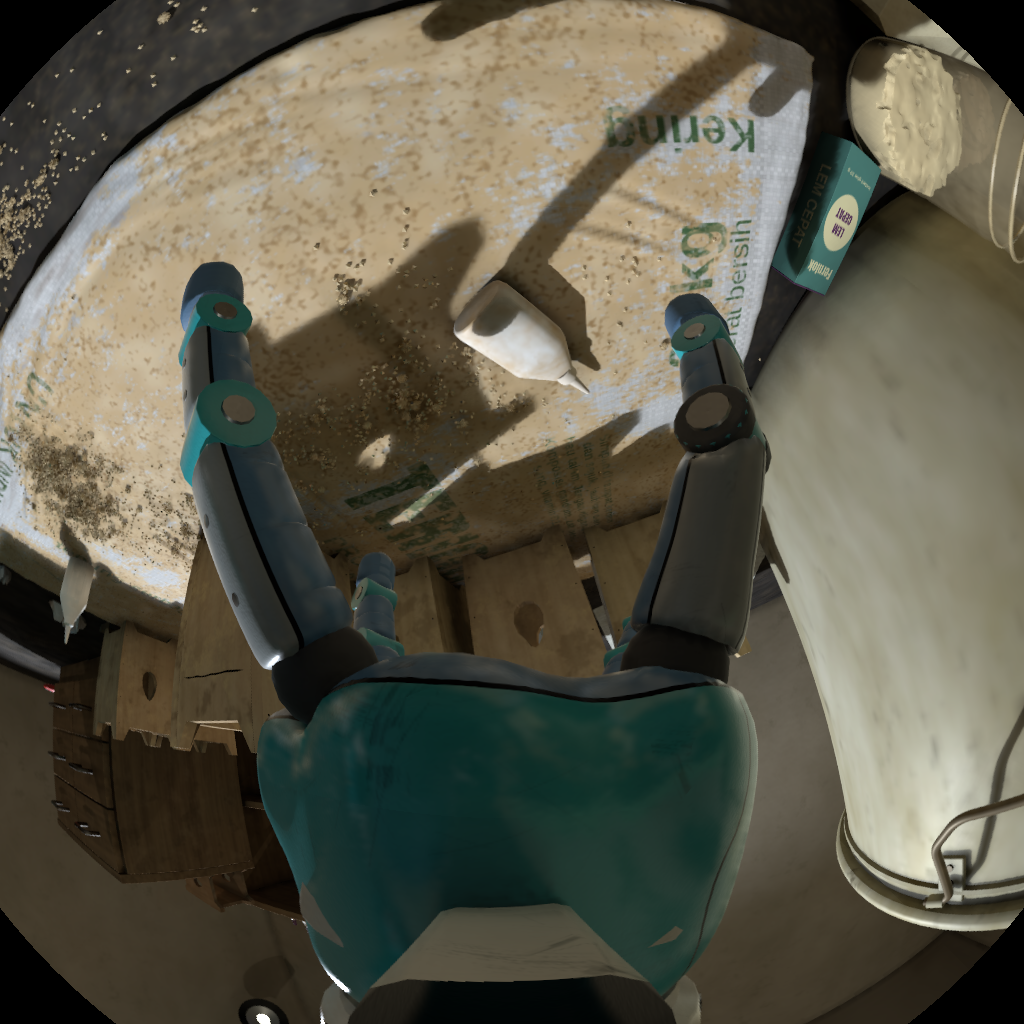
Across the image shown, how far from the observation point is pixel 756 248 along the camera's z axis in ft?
0.49

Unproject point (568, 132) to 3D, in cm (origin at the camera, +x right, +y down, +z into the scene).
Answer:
(2.2, -14.7, 9.9)

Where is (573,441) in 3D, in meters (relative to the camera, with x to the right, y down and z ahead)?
(0.042, -0.048, 0.261)

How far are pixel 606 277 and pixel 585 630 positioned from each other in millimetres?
248

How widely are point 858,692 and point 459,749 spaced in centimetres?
30.1

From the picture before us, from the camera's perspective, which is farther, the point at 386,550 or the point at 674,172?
the point at 386,550

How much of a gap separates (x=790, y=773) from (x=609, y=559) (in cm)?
159.9

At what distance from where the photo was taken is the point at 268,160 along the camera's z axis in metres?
0.08

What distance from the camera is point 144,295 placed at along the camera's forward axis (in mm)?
99

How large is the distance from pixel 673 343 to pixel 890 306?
0.20 meters

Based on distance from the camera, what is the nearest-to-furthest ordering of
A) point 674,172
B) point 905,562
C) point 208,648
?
point 674,172, point 905,562, point 208,648

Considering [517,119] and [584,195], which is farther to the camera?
[584,195]

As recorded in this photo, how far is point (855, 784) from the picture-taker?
165 mm

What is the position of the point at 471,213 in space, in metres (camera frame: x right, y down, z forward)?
(-0.016, -0.120, 0.125)

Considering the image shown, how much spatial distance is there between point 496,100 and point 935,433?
252 mm

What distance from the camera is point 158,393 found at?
141mm

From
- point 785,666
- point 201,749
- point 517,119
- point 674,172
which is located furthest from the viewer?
point 785,666

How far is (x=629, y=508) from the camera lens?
360mm

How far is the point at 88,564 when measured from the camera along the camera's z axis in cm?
22.0

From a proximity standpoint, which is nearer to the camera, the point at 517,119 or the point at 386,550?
the point at 517,119

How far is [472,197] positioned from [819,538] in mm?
283

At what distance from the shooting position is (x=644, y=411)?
250mm

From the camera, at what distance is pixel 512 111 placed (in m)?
0.09
